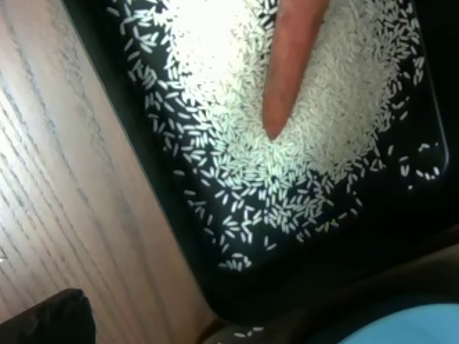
Question: Drag the carrot horizontally toward the nearest side edge of the frame. Which of its sides is at the front, right or left?
Answer: right

Question: To blur out the carrot for privacy, which half of the image should I blur, left or right?
Answer: right

Question: Once the picture is rotated 180 degrees, which would have the smaller top-origin y pixel value, the rice or the carrot?
Answer: the rice

